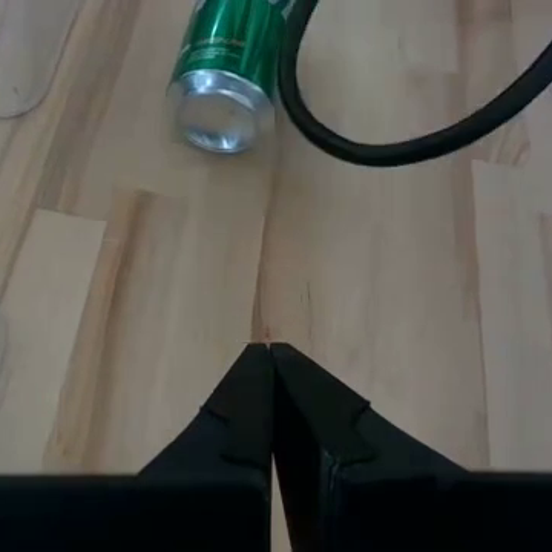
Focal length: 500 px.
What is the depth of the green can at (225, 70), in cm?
28.6
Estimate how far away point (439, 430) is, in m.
0.27
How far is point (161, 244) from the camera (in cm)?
29.2
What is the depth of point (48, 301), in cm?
27.0
